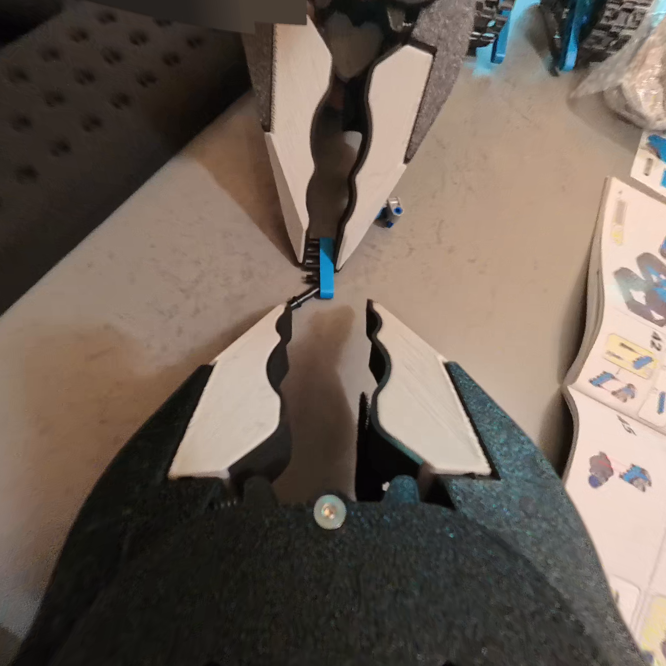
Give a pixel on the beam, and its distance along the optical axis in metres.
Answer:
[326,274], 0.163 metres

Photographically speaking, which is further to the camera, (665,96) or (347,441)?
(665,96)

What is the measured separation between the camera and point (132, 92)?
16.0 centimetres

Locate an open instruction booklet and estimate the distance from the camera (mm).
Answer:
(630, 324), 174 mm

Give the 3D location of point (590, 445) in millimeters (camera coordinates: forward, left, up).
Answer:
(152, -140, -61)

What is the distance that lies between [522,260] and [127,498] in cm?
23.8

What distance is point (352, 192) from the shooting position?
144 mm

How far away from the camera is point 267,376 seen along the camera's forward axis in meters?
0.088

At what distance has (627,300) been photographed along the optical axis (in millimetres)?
182

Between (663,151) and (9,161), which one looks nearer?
(9,161)

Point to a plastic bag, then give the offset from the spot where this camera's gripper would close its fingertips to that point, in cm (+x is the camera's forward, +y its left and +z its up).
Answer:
(634, 72), offset (6.3, -23.3, 18.5)

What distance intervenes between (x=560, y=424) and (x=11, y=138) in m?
0.339

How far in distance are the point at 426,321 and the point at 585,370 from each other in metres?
0.099

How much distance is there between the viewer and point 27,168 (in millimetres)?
140

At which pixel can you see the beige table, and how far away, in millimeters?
(486, 252), 193 millimeters

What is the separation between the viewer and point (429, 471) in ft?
0.205

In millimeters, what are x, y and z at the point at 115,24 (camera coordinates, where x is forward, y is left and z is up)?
(169, 131, 186)

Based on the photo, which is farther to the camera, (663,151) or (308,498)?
(663,151)

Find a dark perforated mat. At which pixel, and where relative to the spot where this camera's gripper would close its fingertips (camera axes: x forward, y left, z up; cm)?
(90,108), offset (0.1, 13.2, 10.8)

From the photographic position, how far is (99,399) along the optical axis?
13.7 cm

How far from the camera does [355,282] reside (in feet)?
0.569

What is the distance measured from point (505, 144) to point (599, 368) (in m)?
0.180
